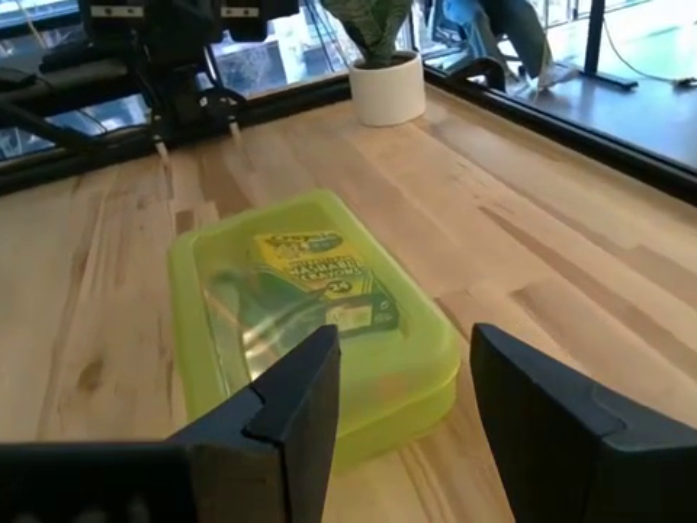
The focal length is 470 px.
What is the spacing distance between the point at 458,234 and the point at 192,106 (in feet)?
1.562

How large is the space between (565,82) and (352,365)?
11.440 feet

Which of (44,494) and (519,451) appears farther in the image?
(519,451)

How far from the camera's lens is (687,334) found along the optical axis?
0.270m

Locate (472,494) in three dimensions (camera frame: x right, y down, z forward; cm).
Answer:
(5.9, 11.0, 21.9)

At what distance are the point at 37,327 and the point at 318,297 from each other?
0.262 m

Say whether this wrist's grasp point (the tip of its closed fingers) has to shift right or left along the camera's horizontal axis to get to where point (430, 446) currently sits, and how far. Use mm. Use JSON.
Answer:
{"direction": "right", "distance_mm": 28}

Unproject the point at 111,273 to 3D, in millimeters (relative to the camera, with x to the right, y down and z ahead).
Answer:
(-219, 11, 442)

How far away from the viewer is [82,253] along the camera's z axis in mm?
483

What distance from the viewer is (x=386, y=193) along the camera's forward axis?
471 mm

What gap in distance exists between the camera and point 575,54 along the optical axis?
3.356m

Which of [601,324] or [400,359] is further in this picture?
[601,324]

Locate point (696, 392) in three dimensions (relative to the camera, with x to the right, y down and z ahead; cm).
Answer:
(18.4, 7.0, 23.9)

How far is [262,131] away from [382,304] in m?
0.495

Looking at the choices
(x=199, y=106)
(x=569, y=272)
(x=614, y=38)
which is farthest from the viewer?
(x=614, y=38)

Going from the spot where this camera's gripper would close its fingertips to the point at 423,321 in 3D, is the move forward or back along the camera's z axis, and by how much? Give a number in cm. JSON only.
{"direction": "forward", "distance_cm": 14.0}

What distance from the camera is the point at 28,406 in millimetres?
318

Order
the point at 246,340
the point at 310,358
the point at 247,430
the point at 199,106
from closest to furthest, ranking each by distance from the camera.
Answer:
1. the point at 247,430
2. the point at 310,358
3. the point at 246,340
4. the point at 199,106

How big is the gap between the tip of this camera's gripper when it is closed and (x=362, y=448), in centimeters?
14.8

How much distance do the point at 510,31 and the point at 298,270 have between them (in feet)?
10.313

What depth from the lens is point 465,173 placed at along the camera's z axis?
478 mm

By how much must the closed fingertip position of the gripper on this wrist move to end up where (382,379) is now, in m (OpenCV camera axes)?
(0.002, 0.038, 0.116)

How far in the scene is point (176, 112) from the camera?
26.84 inches

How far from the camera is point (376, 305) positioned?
0.874 ft

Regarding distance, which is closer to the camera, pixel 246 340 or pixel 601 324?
pixel 246 340

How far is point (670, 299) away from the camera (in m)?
0.294

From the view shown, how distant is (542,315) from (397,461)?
0.451ft
